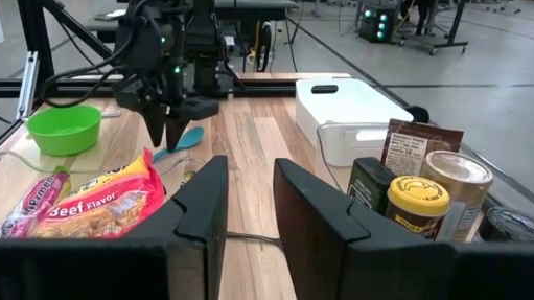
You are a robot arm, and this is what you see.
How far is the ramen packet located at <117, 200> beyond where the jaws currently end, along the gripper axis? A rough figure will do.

approx. 0.14 metres

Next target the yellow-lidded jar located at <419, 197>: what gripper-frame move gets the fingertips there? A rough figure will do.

right by 0.17 metres / down by 0.12 metres / forward by 0.16 metres

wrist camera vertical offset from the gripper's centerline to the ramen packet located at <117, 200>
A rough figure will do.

down by 0.11 metres

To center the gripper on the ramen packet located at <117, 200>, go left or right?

left

